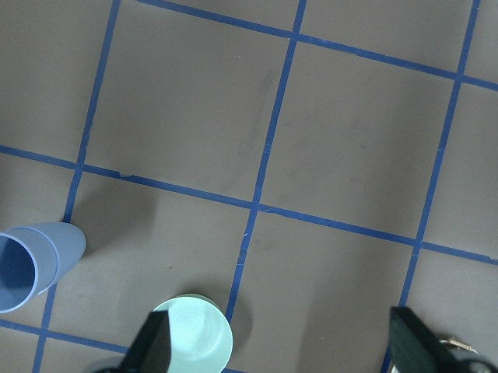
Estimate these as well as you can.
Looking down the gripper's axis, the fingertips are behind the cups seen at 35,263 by 19cm.
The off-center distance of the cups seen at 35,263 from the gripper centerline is 22cm left.
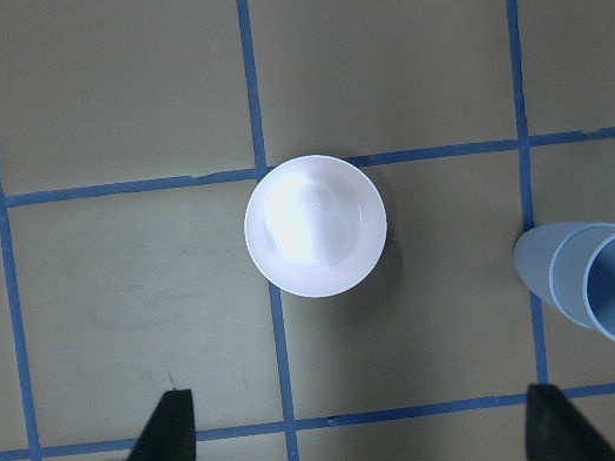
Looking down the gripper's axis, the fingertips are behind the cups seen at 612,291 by 28cm.
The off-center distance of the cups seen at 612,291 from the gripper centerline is 23cm right.
